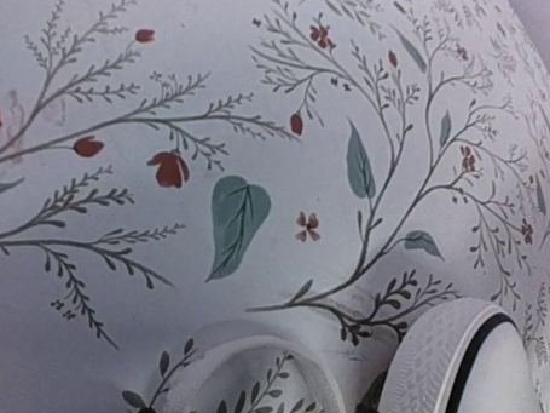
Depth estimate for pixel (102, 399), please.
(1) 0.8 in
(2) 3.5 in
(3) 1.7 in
2
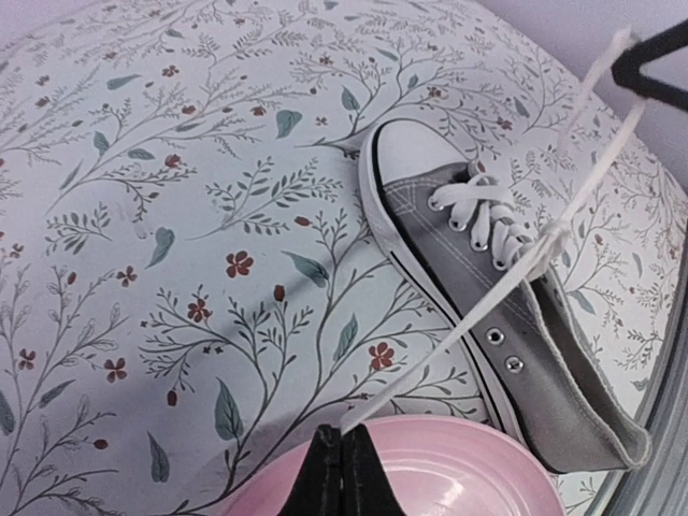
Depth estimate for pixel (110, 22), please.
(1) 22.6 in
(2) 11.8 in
2
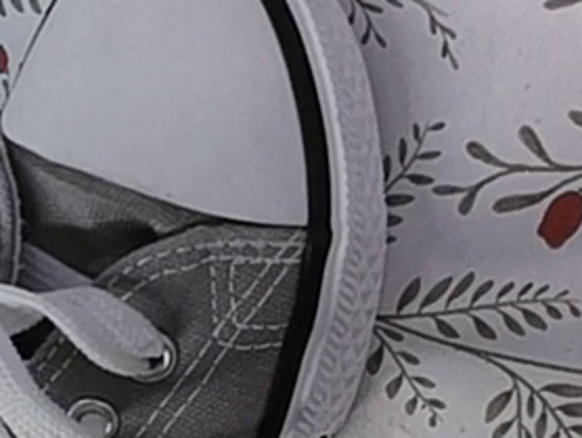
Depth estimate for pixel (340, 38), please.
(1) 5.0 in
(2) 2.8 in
1
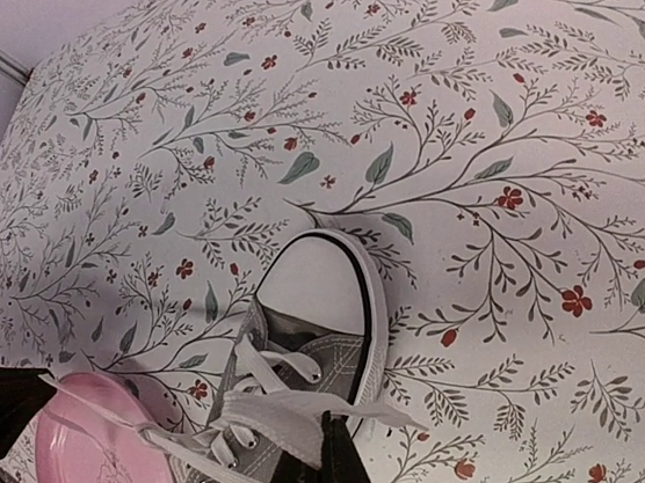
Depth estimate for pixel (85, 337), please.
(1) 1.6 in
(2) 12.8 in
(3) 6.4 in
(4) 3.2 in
2
